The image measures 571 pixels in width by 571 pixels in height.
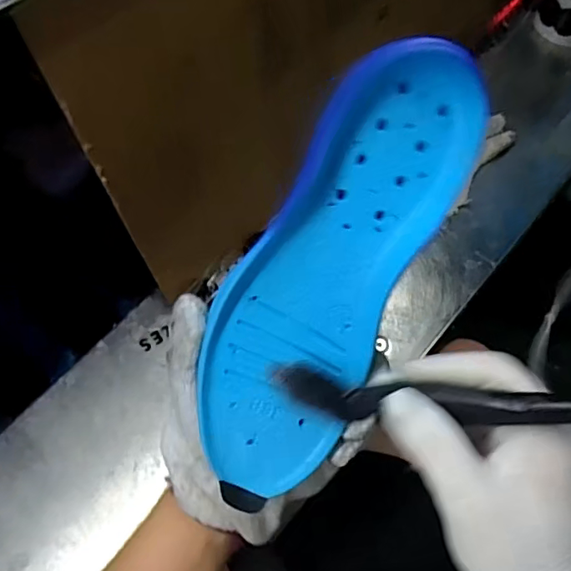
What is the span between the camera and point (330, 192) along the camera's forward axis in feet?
0.935

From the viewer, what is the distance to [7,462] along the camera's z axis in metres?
0.485

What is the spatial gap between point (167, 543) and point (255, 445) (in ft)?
0.260

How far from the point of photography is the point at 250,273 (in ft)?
0.965

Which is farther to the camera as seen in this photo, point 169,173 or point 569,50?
point 569,50

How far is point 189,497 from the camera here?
1.014 feet

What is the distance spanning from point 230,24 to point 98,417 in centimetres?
35.6

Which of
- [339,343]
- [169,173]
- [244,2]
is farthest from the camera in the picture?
[169,173]

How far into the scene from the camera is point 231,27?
0.349 meters

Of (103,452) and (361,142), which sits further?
(103,452)

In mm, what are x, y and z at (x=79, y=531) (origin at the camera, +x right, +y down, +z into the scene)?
(-177, 212, 460)

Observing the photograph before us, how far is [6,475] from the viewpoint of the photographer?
1.576 ft

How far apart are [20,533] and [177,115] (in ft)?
1.236

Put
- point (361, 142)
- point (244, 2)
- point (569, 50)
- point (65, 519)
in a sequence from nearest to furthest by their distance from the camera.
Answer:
point (361, 142) < point (244, 2) < point (65, 519) < point (569, 50)

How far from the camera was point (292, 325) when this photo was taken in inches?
12.07

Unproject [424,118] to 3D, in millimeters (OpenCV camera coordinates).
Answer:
(72, -87, 277)

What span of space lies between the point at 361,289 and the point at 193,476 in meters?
0.145

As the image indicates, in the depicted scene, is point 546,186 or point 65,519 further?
point 546,186

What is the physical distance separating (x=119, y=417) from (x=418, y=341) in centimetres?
29.1

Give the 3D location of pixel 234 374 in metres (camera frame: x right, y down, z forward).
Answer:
(-0.029, 0.051, 0.307)

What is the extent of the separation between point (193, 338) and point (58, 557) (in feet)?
0.950

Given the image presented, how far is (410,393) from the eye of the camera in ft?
0.793

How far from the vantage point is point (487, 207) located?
569 mm
